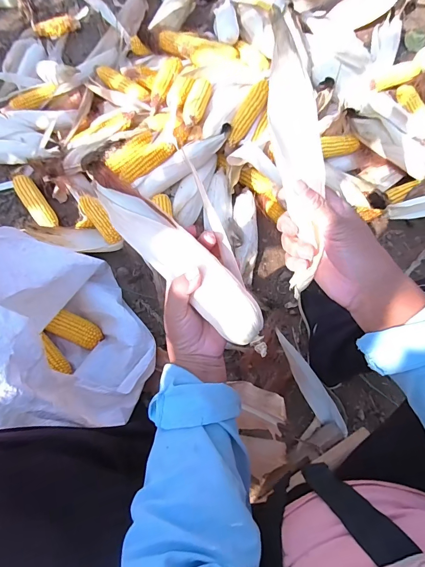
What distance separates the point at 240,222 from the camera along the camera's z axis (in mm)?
768

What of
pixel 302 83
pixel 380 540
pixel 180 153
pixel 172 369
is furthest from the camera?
pixel 180 153

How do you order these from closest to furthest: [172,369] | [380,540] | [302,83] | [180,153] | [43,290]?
[380,540], [302,83], [172,369], [43,290], [180,153]

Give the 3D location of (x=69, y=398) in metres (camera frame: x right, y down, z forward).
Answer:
(-0.208, 0.166, 0.500)

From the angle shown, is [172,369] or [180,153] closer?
[172,369]

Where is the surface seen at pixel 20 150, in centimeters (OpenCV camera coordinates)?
(-46.1, -32.0, 82.7)

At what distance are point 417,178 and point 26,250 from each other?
80.6cm

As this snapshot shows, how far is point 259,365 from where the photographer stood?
0.679 metres

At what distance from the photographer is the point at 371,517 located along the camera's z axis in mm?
285

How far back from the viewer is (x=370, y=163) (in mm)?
792

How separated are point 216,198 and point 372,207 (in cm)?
33.0

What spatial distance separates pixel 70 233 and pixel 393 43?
96.5 cm

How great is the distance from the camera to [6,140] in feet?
2.767

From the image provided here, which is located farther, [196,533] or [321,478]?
[321,478]

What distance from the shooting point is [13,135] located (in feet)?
2.801

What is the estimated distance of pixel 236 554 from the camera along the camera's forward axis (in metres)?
0.277

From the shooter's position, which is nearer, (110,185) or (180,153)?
(110,185)

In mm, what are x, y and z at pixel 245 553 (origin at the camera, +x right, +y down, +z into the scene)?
(27, 220, 280)

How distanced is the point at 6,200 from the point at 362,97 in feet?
2.990

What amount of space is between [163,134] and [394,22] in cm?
74.4

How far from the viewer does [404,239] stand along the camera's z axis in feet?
2.565

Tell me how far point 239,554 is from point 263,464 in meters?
0.360

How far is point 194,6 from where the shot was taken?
1.041m
